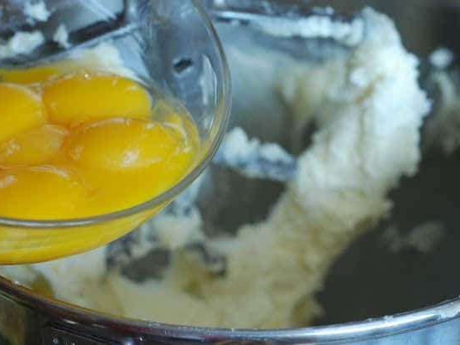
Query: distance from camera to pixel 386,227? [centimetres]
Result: 56.5 cm
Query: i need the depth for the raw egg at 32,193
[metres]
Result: 0.370 m
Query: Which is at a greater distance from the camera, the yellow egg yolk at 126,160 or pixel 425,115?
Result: pixel 425,115
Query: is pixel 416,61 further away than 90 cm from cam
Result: no
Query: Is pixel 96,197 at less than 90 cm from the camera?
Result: yes
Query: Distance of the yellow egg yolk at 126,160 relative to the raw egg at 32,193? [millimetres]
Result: 37 mm
